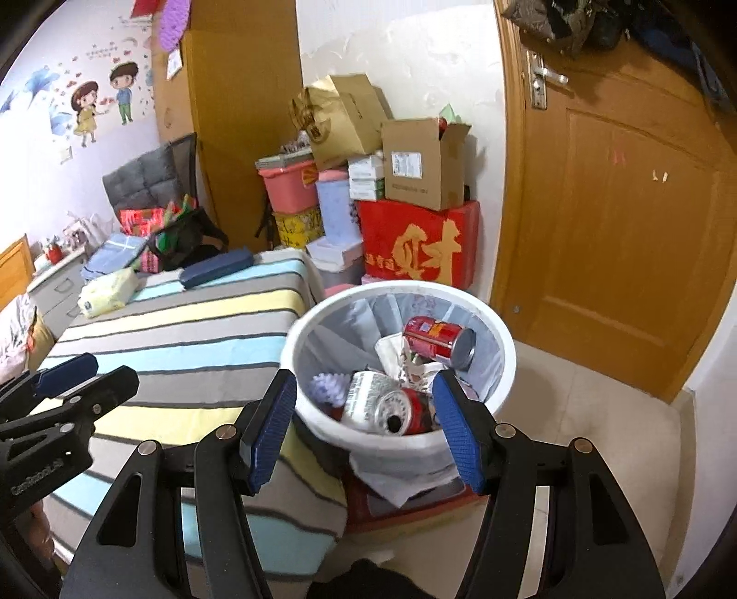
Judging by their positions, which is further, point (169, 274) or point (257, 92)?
point (257, 92)

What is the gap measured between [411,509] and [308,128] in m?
1.05

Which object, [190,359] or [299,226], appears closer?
[190,359]

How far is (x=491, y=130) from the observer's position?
67.4cm

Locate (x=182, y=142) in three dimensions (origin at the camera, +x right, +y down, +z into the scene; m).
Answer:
(-0.626, -0.571, 0.722)

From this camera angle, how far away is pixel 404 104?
0.80 m

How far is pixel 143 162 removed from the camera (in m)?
0.67

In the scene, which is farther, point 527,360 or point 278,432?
point 527,360

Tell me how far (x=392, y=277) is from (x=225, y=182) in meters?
0.77

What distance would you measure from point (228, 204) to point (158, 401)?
99.5cm

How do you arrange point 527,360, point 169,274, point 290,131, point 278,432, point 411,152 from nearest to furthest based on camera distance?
point 278,432
point 169,274
point 411,152
point 527,360
point 290,131

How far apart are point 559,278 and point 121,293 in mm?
1142

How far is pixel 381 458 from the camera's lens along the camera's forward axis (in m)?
0.21

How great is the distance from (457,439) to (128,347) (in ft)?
1.47

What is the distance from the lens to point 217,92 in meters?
0.76

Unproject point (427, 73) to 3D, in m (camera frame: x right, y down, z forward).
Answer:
(0.216, -0.765, 0.682)

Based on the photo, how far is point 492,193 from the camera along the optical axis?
0.79 m

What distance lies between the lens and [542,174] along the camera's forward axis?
24.31 inches

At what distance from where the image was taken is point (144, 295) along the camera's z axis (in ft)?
1.47

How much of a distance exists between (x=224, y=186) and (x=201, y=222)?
0.21 metres

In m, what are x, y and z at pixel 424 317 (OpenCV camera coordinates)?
(0.080, 0.015, 0.359)

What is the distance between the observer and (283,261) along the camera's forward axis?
0.48m

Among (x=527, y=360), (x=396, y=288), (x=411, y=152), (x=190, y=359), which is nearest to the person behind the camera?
(x=190, y=359)
